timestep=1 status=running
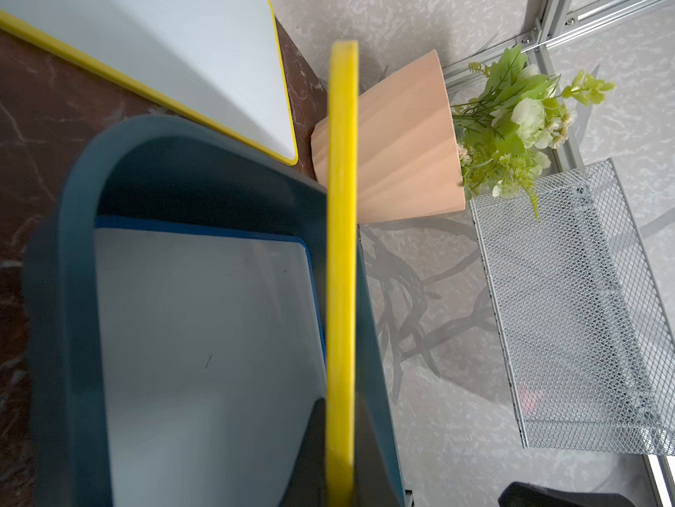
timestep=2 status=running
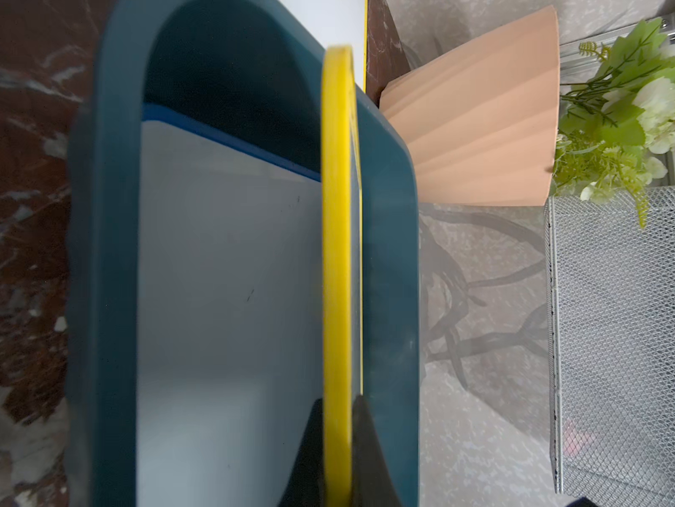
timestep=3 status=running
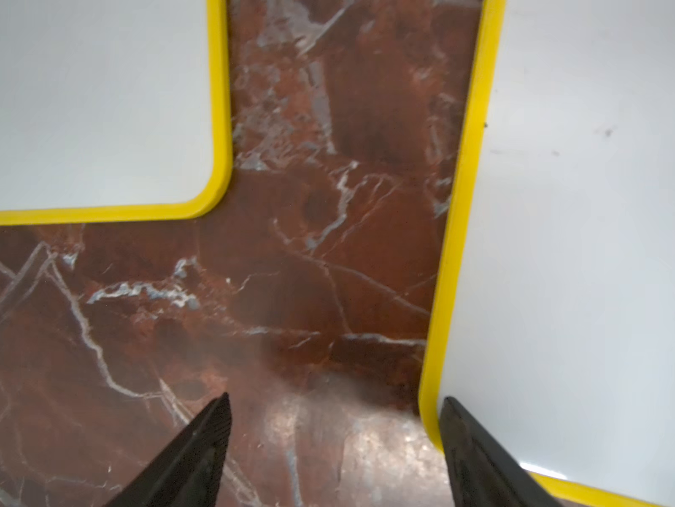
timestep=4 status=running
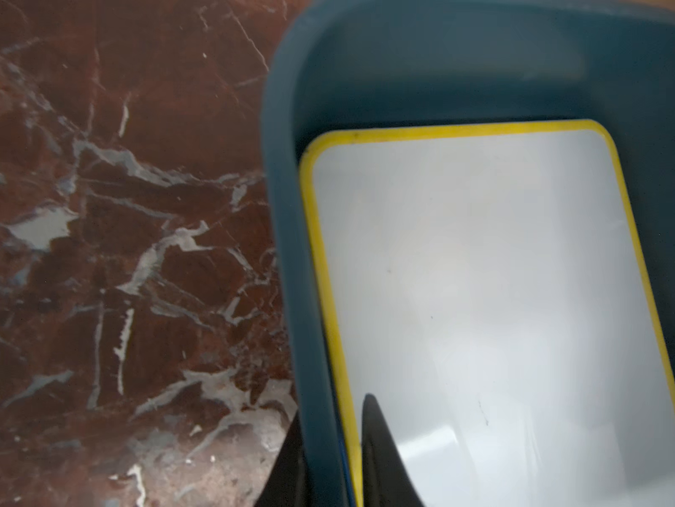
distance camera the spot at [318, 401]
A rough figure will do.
0.07 m

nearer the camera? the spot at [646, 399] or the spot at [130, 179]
the spot at [130, 179]

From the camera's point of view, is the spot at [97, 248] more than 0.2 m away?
no

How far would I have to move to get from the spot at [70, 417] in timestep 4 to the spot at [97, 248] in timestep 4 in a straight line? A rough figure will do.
0.06 m

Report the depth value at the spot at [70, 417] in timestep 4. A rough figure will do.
0.11 m

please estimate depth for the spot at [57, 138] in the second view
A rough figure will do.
0.10 m

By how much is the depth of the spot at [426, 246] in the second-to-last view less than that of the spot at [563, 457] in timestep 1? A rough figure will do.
0.38 m

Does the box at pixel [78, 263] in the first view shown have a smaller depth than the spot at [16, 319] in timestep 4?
yes

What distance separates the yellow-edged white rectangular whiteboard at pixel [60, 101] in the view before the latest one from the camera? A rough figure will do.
0.12 m

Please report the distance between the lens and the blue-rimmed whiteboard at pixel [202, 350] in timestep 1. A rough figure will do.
0.16 m

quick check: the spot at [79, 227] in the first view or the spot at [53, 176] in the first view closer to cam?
the spot at [79, 227] in the first view

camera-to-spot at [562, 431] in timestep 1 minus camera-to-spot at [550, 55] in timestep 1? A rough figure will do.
-0.08 m

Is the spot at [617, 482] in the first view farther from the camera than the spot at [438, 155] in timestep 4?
yes

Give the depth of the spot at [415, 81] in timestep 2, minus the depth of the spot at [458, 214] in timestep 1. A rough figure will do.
-0.23 m

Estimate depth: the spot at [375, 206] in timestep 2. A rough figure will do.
0.28 m

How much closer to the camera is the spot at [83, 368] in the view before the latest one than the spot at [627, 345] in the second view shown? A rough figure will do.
0.27 m

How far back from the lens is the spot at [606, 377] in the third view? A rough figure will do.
0.09 m

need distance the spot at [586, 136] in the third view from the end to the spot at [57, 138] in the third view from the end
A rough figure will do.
0.44 m

